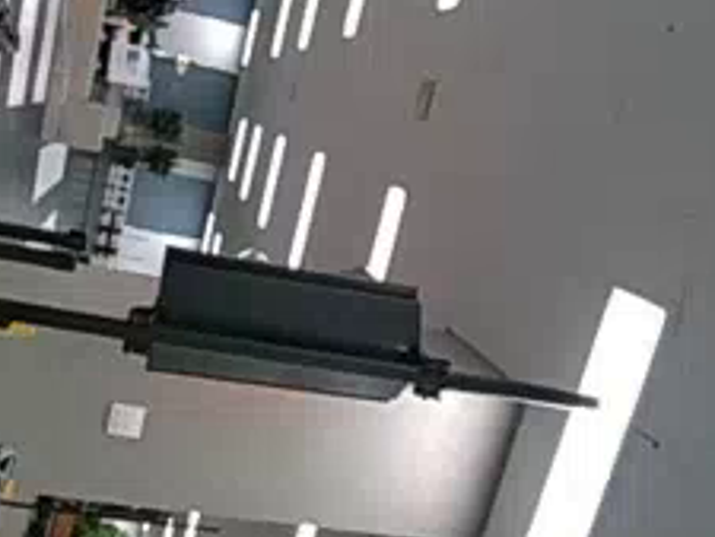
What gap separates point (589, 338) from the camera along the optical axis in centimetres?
252.1

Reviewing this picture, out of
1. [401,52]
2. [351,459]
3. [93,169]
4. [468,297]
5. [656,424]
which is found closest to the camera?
[656,424]

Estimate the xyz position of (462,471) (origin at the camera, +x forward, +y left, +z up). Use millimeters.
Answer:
(2788, -399, -795)

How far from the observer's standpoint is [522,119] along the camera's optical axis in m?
3.17

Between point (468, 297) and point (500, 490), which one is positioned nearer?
point (500, 490)

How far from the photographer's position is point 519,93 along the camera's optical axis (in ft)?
10.64

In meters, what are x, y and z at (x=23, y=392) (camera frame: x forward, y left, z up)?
(2.242, 1.142, -0.428)

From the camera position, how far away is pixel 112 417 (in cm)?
235.0

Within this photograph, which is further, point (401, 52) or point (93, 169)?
point (93, 169)

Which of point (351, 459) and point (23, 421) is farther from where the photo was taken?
point (351, 459)

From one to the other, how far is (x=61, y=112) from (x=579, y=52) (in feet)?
15.87

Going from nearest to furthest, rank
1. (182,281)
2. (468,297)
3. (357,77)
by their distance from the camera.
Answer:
1. (182,281)
2. (468,297)
3. (357,77)

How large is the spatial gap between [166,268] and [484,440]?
5.257 ft

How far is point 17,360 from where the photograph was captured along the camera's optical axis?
2.21 metres

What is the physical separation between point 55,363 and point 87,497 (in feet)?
1.70

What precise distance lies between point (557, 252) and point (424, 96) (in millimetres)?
1840

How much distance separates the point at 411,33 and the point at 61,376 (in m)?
3.39

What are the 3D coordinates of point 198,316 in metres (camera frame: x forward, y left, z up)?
(1.696, 0.400, -0.120)

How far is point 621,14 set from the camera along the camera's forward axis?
2649mm

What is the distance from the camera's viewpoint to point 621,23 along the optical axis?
8.660 feet

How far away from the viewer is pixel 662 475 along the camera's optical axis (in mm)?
2103

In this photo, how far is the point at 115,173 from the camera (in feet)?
28.84

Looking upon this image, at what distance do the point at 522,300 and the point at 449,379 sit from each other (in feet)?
3.98
